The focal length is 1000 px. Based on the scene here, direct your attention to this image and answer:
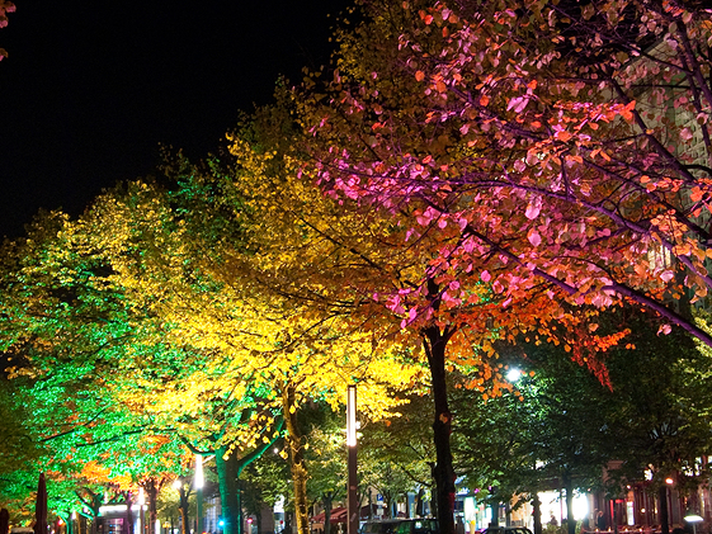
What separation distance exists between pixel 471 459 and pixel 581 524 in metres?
19.5

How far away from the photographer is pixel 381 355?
1838 centimetres

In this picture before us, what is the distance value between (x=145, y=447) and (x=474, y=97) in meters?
18.3

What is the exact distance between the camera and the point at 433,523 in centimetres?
5051

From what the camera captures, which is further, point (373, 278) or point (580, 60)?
point (373, 278)

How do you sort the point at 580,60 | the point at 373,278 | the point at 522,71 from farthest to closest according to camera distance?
the point at 373,278 → the point at 580,60 → the point at 522,71

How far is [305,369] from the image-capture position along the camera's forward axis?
58.2 feet

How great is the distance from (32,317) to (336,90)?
1492cm

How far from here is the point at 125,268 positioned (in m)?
25.6

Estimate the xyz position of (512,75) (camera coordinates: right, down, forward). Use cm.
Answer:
(151, -186, 962)

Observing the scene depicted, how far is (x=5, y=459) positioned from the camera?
4104 cm

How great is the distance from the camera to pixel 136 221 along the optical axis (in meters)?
28.7

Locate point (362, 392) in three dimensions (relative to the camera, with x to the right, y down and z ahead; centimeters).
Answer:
(13, 246, 1956)

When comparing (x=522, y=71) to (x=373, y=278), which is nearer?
(x=522, y=71)

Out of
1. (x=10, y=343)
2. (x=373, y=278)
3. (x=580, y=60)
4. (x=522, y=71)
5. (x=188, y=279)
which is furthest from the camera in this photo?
(x=10, y=343)

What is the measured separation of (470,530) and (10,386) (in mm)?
32373

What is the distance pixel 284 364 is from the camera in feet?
58.6

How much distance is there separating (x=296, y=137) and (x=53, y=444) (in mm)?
14724

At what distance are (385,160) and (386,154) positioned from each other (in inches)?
4.9

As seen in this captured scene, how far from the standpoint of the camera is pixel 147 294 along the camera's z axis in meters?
24.2

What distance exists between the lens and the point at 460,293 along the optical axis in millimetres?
13008

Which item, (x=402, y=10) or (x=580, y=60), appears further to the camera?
(x=402, y=10)

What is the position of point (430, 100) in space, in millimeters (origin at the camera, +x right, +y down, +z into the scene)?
(881, -1951, 11698)
